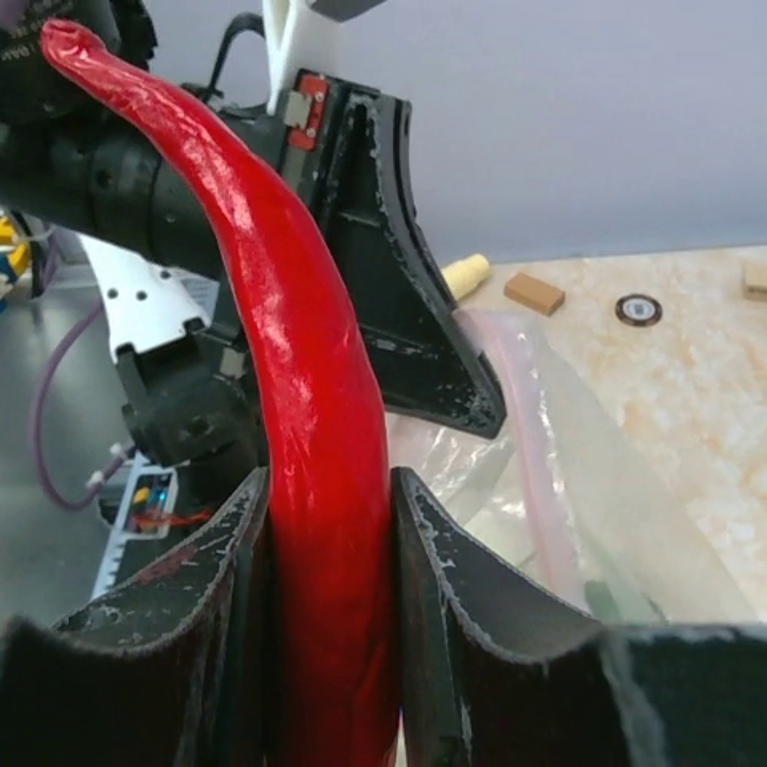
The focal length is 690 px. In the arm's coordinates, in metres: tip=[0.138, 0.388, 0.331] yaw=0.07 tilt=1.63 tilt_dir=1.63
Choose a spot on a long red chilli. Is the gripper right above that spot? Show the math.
Long red chilli: pixel (315, 379)
Going straight down, the gripper lands at: (338, 483)
Offset right in the image: about 0.001 m
Offset up in the image: about -0.008 m (measured parallel to the ground, though from here the point appears above the landing spot)
Image right, in the arm's axes = (cos(yaw), sin(yaw)) = (cos(0.07), sin(0.07)) = (0.998, 0.070)
Image up, in the arm's axes = (-sin(yaw), cos(yaw)) = (-0.070, 0.998)
Move = offset right * image right + offset up * image up = 0.001 * (0.998, 0.070) + (-0.008) * (-0.070, 0.998) = (0.002, -0.008) m
Goal = tip + move = (0.138, 0.388) + (0.002, -0.008) = (0.140, 0.380) m
Length of the move = sqrt(0.002^2 + (-0.008)^2) = 0.008 m
Lined up (within 0.02 m)? 0.008 < 0.02, so yes
